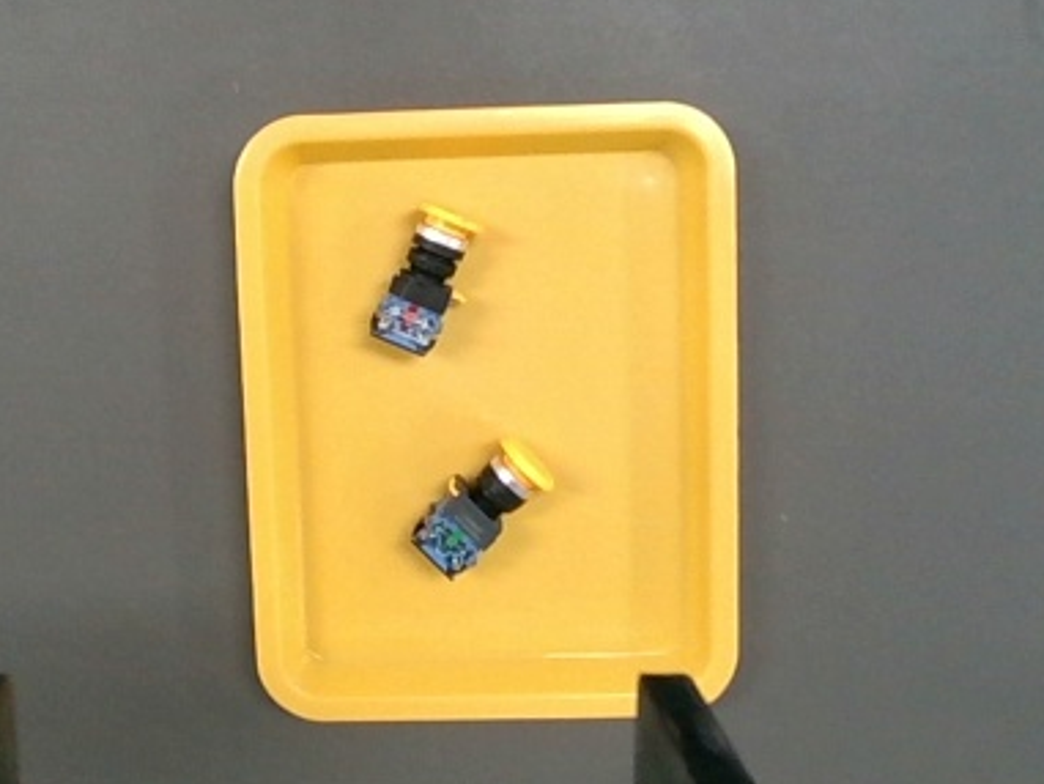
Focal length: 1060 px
> Width of the yellow tray @ (590, 346) please. Give it in inches.
About 10.5 inches.
> What is the depth value of the yellow tray @ (590, 346), in inches?
About 23.3 inches.
